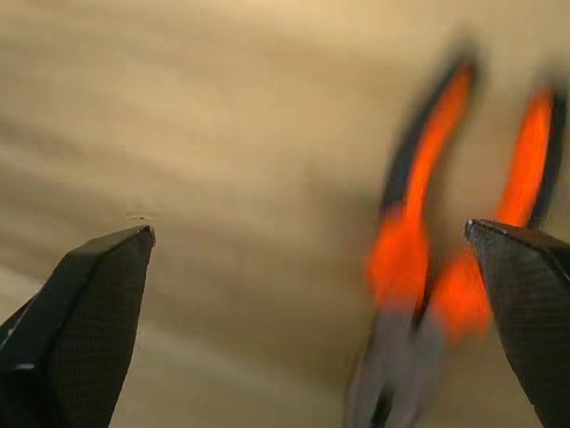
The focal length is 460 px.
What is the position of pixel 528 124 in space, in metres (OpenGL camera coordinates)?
(0.087, 0.032, -0.164)

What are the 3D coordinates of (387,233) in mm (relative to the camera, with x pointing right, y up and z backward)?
(34, -7, -156)

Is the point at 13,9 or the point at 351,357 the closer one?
the point at 351,357

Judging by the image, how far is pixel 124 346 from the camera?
0.086m

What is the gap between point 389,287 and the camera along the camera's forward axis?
14.9 centimetres

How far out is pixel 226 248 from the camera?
0.167 meters

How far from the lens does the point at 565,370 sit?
0.073m

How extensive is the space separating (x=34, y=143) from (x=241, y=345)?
0.390 feet

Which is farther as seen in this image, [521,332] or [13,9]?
[13,9]

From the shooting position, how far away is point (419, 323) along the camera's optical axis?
5.71 inches

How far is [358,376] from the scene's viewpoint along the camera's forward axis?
0.480 ft

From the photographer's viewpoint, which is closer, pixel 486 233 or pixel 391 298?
pixel 486 233

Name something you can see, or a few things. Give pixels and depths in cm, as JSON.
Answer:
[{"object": "pliers", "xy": [400, 261], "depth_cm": 15.1}]

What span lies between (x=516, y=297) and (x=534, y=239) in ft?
0.038

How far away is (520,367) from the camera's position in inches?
3.39

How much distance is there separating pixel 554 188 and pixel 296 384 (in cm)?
11.0

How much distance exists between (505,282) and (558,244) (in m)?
0.013

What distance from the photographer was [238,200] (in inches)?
6.73
